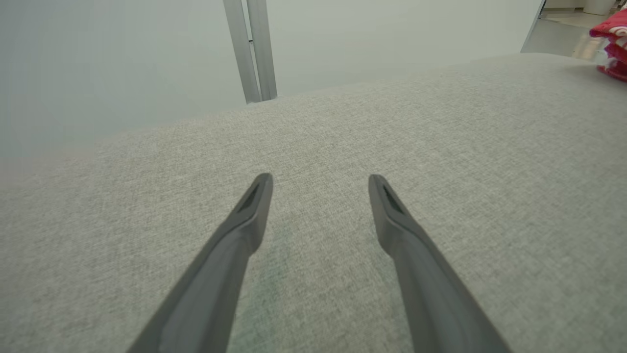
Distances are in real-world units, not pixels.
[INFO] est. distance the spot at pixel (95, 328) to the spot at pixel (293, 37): 55.9 cm
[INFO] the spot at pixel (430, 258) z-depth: 6.5 cm
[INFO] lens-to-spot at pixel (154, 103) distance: 48.1 cm
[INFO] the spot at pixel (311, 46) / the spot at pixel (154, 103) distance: 36.1 cm
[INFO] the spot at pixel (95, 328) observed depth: 8.9 cm
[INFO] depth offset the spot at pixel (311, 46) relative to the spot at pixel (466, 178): 40.3 cm
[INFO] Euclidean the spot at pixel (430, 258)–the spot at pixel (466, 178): 10.3 cm
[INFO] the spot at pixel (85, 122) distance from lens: 44.8 cm
